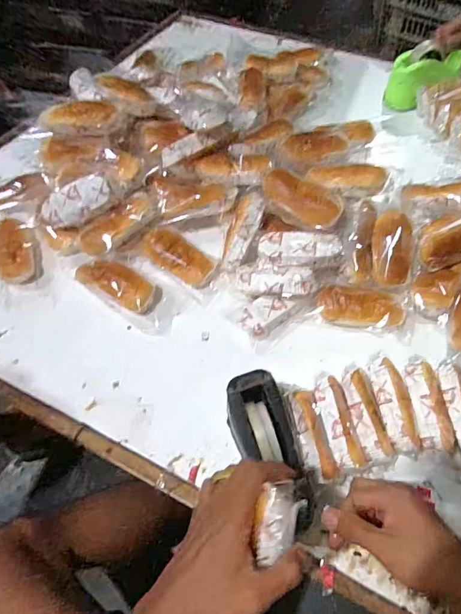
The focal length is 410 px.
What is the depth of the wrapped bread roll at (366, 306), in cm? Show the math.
Edges: (317, 303), (404, 311)
Physical span ≈ 14.8 cm
Span in pixels = √((404 − 317)² + (311 − 303)²) = 87 px
Depth = focal length × physical span ÷ span in pixels = 410 × 14.8 ÷ 87 = 69.7 cm
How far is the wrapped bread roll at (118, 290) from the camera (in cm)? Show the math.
Edges: (81, 265), (154, 308)
Physical span ≈ 15.0 cm
Span in pixels = √((154 − 81)² + (308 − 265)²) = 85 px
Depth = focal length × physical span ÷ span in pixels = 410 × 15.0 ÷ 85 = 72.4 cm
